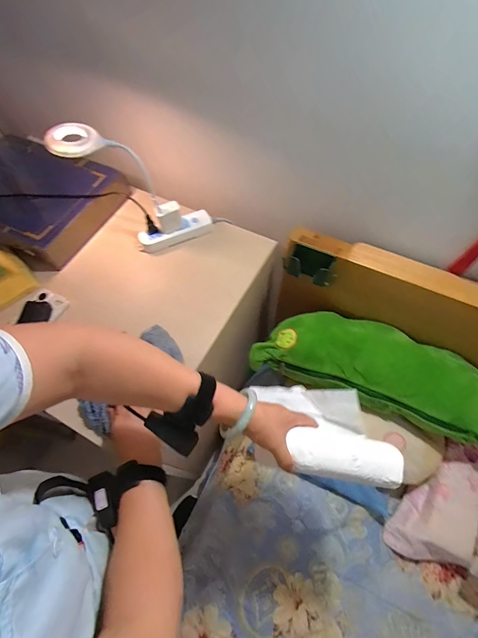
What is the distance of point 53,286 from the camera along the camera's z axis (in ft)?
2.329

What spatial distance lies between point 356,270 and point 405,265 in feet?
1.431

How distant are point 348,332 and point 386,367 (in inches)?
4.17

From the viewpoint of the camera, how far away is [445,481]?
0.678 meters

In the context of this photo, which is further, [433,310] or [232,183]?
[433,310]

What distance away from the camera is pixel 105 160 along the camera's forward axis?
0.802 metres

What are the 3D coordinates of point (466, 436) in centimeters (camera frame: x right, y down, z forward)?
(47.6, 24.6, 62.8)

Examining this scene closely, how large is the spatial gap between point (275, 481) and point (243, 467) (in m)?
0.095

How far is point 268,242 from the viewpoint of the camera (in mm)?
735

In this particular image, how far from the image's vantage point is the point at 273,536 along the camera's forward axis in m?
0.703

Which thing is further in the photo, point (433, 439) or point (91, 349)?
point (433, 439)

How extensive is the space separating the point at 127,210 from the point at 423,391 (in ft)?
2.653

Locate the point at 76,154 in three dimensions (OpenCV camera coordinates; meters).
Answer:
(-0.297, -0.300, 0.574)

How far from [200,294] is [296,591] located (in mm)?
721

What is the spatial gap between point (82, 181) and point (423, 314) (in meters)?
1.237

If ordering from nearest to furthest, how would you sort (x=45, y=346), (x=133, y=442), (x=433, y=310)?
1. (x=45, y=346)
2. (x=133, y=442)
3. (x=433, y=310)

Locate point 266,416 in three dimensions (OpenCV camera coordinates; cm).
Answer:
(3.5, 12.5, 38.6)

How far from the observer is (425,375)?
614 millimetres

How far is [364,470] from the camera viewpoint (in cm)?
40.8

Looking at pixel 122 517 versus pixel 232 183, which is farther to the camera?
pixel 232 183

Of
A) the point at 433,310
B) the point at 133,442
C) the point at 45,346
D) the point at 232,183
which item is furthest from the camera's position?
the point at 433,310

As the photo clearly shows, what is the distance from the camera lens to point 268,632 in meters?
0.617

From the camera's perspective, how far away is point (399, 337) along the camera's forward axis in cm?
66.0
